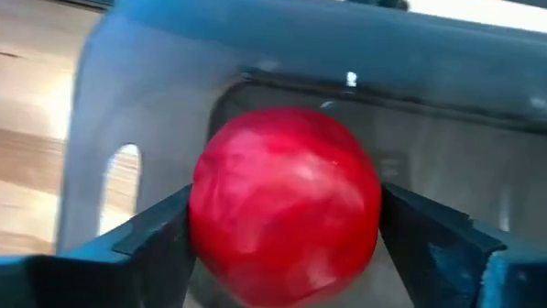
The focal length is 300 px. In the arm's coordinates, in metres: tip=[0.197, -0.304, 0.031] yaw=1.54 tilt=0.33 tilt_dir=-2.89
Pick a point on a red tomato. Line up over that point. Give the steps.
Red tomato: at (286, 197)
Going straight down, the gripper lands at: (295, 195)
Offset right in the picture ≈ -0.003 m
Offset up in the picture ≈ 0.006 m
Picture right, in the arm's axes = (cos(yaw), sin(yaw)) = (cos(1.54), sin(1.54)) = (0.031, 1.000)
Picture up, in the arm's axes = (-sin(yaw), cos(yaw)) = (-1.000, 0.031)
Move = offset right * picture right + offset up * picture up = -0.003 * (0.031, 1.000) + 0.006 * (-1.000, 0.031) = (-0.006, -0.003) m
Goal = tip + move = (0.197, -0.304) + (-0.006, -0.003) = (0.191, -0.307) m
Distance to move = sqrt((-0.006)^2 + (-0.003)^2) = 0.007 m
Already lined up (within 0.02 m)? 0.007 < 0.02, so yes
